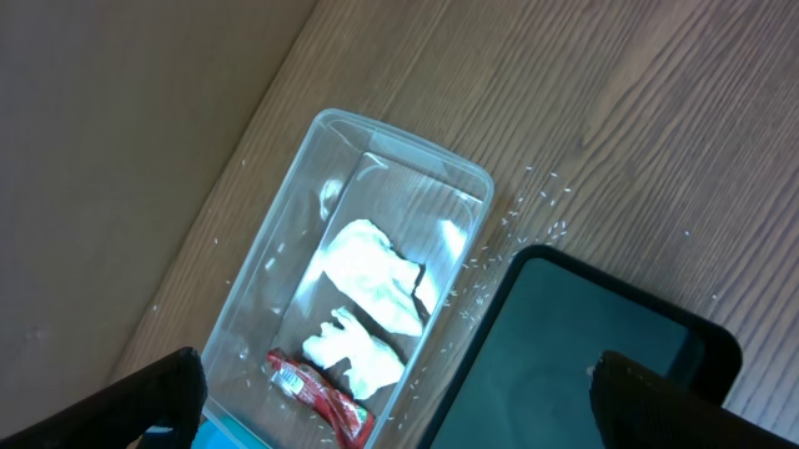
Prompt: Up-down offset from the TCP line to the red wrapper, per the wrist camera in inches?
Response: Estimate: 10.6 inches down.

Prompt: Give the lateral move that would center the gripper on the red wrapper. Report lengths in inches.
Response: 4.1 inches left, approximately.

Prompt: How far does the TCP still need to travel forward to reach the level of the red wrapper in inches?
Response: 10.0 inches from the fingertips.

